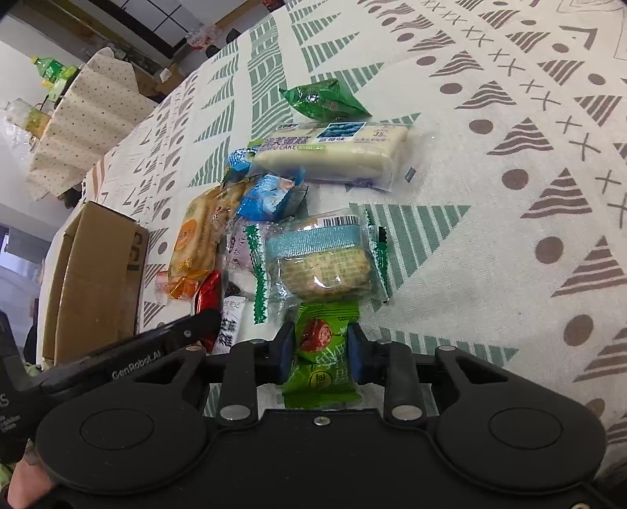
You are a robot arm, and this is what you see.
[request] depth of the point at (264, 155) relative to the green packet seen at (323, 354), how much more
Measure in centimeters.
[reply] 9.0 centimetres
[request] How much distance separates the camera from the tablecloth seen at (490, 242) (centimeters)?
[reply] 13.9 centimetres
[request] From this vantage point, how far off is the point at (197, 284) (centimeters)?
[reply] 21.9 centimetres
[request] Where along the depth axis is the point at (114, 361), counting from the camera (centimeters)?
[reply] 10.7 centimetres
